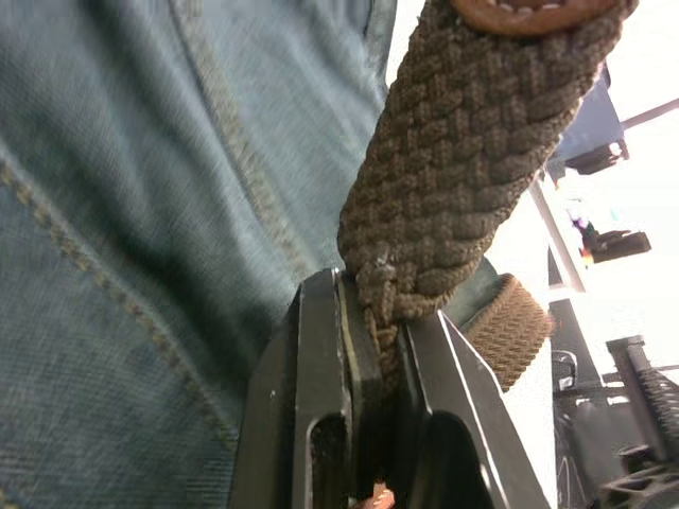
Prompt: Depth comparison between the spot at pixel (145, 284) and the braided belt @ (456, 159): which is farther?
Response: The spot at pixel (145, 284) is the farther one.

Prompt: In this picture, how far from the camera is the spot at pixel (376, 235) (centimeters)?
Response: The spot at pixel (376, 235) sits about 7.2 centimeters away.

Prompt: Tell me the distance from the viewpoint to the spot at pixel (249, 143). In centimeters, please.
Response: It's 12.1 centimeters away.

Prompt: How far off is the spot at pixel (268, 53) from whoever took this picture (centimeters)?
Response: 14.5 centimeters or so.

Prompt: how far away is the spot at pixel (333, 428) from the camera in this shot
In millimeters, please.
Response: 55 millimeters from the camera.

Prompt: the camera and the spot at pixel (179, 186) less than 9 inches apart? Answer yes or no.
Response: yes

